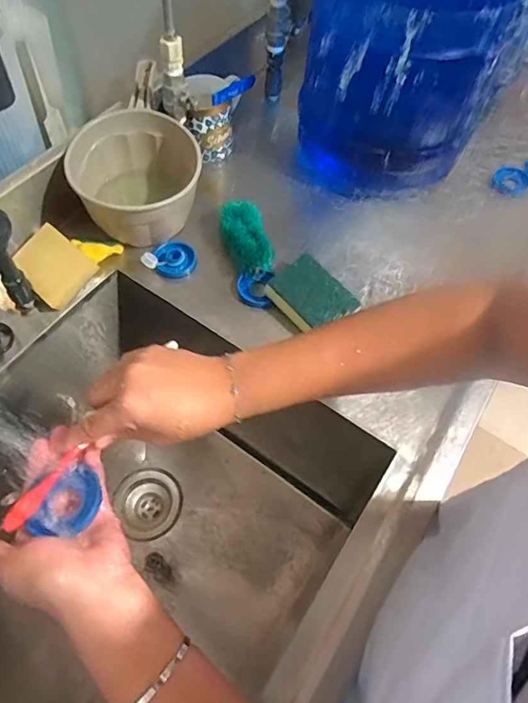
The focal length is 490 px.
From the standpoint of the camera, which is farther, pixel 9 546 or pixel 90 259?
pixel 90 259

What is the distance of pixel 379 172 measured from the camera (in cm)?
69.1

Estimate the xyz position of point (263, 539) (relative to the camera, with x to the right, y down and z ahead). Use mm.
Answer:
(-2, 307, 840)

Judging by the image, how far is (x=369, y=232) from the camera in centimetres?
71.3

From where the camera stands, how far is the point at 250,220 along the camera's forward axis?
661 millimetres

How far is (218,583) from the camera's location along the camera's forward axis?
0.813 m

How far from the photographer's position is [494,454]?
0.775m

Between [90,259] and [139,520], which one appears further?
[139,520]

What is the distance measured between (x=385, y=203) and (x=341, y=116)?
15.2 centimetres

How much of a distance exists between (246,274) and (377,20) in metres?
0.324

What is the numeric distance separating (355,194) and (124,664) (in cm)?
63.4

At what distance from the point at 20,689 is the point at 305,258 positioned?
0.702 m

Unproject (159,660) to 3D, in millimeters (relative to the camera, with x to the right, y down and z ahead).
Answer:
(-67, 197, 332)

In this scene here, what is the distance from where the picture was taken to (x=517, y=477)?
1.061ft

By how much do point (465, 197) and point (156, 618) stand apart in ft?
2.270

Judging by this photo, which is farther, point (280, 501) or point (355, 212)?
point (280, 501)

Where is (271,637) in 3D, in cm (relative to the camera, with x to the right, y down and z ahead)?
(1.2, 45.0, 82.4)

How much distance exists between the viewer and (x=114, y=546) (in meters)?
0.364

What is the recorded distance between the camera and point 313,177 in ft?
2.438

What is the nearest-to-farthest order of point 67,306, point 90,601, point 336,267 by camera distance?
point 90,601, point 67,306, point 336,267

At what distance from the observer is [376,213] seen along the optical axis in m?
0.727

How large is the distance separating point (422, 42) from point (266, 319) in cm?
36.0

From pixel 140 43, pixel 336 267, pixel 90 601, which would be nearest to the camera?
pixel 90 601
